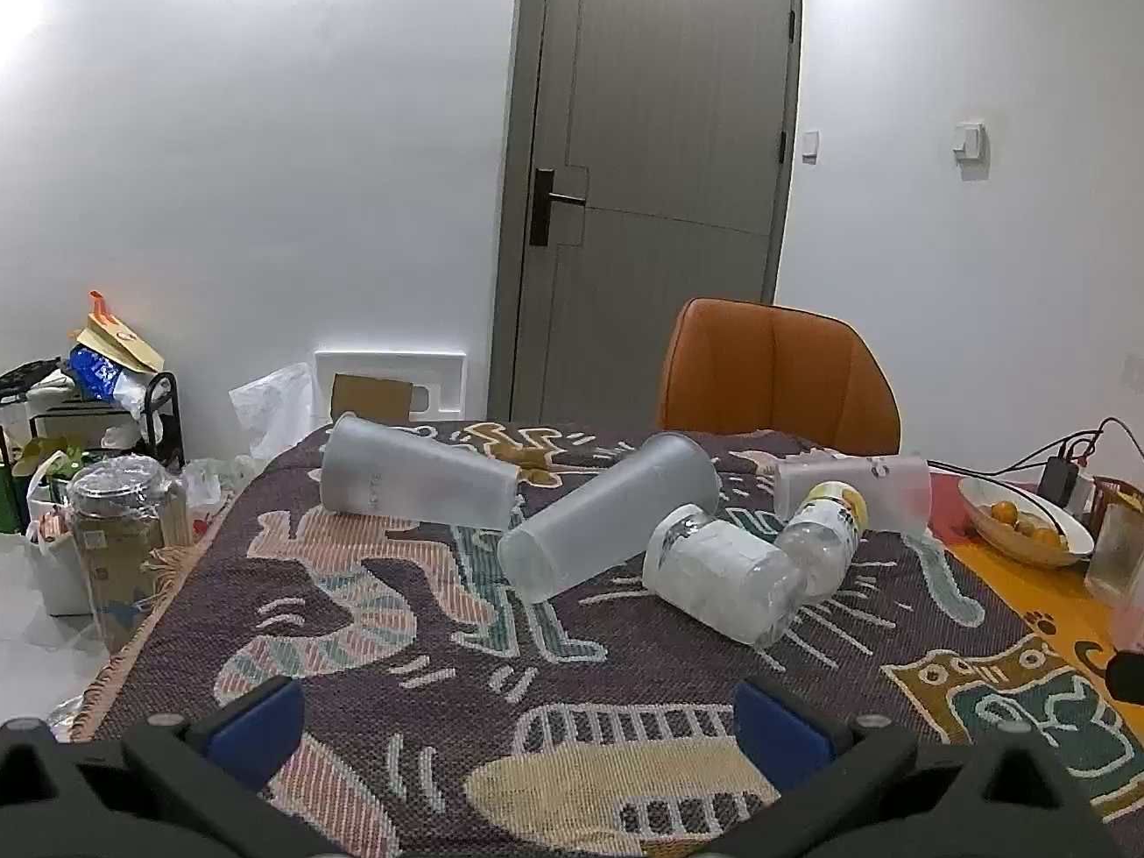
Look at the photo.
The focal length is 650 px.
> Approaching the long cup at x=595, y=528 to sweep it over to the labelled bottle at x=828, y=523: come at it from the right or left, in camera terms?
Left.
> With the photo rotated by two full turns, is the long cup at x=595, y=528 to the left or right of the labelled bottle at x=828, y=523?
Left.
